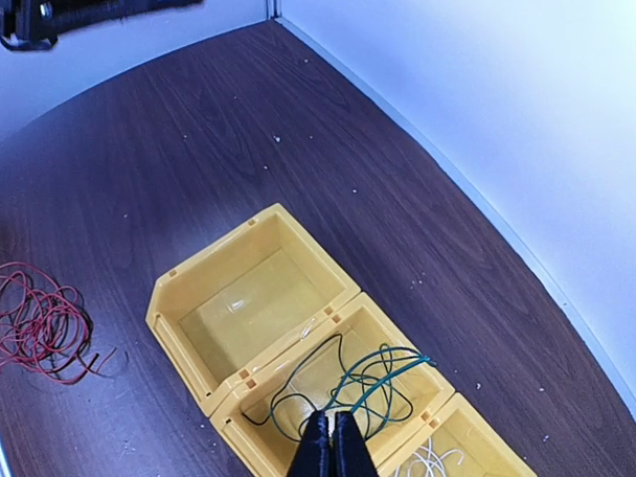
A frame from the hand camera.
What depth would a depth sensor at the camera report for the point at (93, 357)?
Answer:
About 13.1 inches.
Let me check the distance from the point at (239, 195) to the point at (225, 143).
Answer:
About 3.8 inches.
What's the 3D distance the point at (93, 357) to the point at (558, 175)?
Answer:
About 22.6 inches.
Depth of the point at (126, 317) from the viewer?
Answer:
About 14.1 inches.
